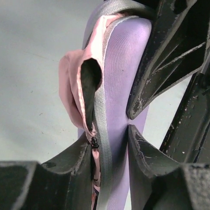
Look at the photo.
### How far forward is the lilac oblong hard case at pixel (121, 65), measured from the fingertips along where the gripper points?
Looks like 1.1 cm.

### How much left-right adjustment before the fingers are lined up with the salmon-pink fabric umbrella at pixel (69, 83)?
That's 2.7 cm left.

